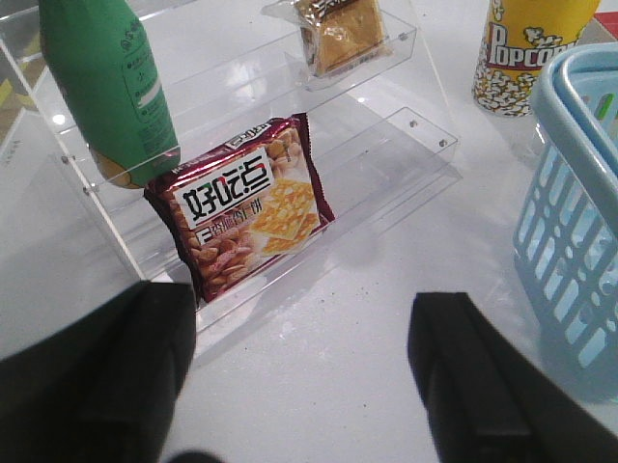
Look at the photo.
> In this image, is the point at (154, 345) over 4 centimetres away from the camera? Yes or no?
Yes.
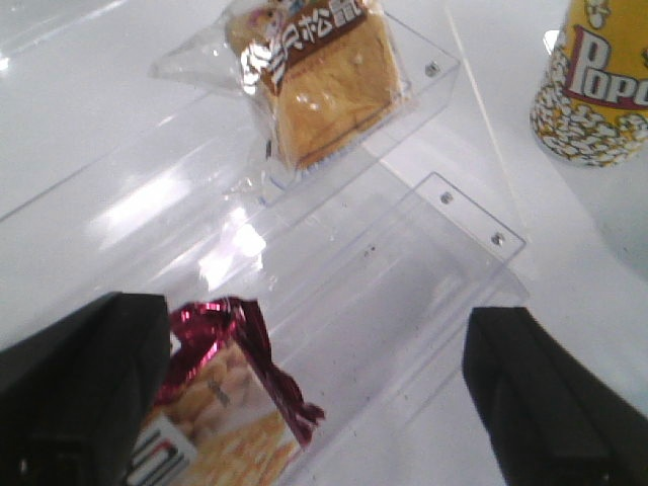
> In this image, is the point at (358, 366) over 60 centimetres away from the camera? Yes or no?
No.
